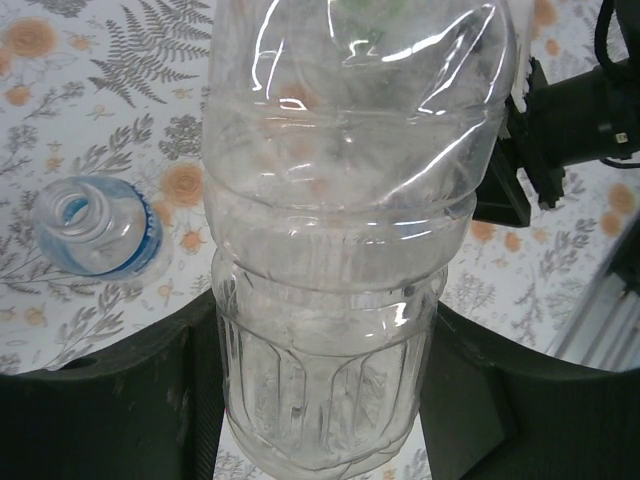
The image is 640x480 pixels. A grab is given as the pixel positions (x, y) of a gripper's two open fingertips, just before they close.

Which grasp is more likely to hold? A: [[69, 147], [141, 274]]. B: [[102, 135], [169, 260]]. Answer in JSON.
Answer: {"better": "A", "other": "slips"}

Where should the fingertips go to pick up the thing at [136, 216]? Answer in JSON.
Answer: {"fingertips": [[35, 160], [132, 282]]}

